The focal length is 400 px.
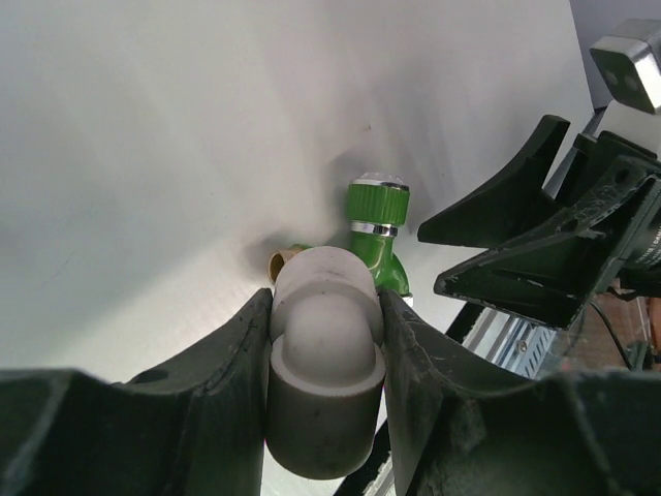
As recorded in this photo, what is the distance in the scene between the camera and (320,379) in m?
0.099

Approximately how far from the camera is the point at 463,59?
355 mm

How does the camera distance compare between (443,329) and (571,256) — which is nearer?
(571,256)

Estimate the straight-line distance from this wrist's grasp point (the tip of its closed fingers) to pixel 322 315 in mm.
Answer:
42

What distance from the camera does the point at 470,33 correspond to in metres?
0.364

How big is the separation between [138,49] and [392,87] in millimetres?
175

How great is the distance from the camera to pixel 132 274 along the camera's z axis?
0.178 meters

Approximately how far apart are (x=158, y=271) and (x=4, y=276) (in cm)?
5.6

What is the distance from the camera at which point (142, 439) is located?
5.3 cm

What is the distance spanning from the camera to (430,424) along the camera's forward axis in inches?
3.07

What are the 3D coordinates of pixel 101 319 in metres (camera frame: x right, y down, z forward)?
(-0.099, 0.030, 0.170)

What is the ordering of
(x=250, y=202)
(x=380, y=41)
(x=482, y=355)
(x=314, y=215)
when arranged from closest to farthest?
(x=250, y=202)
(x=314, y=215)
(x=380, y=41)
(x=482, y=355)

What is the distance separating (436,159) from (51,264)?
270 millimetres

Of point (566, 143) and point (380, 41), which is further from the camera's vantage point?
point (566, 143)

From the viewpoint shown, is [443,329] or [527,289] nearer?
[527,289]

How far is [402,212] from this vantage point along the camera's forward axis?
0.801 feet

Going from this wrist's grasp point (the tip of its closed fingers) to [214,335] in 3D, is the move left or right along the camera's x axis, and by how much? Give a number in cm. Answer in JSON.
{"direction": "left", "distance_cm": 2.8}

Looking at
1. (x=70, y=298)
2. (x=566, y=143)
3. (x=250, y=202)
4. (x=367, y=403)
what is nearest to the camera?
(x=367, y=403)

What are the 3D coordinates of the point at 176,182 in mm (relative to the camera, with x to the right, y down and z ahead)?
(-75, -32, 191)

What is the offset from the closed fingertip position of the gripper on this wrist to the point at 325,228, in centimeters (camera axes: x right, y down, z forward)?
(-0.3, -3.1, 10.1)

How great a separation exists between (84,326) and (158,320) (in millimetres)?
30

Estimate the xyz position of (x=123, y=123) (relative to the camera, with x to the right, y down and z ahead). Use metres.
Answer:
(-0.093, -0.055, 0.176)

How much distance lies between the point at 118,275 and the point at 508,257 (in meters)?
0.199

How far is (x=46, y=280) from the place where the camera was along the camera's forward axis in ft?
0.517

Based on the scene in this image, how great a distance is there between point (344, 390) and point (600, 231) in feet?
0.594

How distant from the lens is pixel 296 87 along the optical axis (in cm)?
23.7

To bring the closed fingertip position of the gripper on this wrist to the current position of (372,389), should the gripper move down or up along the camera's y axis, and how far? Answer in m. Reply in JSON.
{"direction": "down", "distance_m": 0.017}
